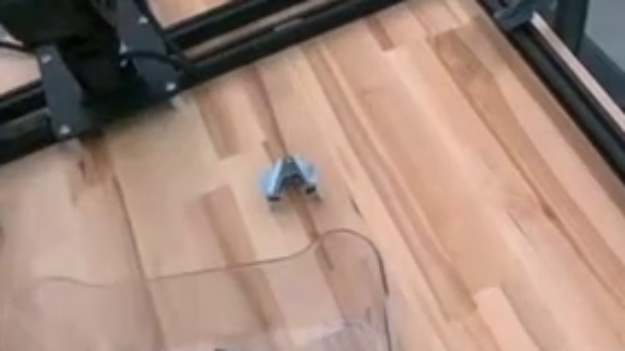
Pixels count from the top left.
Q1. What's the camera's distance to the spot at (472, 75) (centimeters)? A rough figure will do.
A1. I'd say 67 cm.

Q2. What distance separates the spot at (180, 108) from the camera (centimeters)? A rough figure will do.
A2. 71 cm, roughly.

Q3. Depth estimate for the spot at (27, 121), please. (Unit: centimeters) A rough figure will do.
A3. That's 71 cm.

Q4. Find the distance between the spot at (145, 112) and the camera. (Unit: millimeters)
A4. Maybe 717 mm.

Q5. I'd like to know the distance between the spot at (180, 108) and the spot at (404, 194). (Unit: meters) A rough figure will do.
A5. They're about 0.25 m apart.

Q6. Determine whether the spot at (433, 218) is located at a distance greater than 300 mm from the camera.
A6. yes

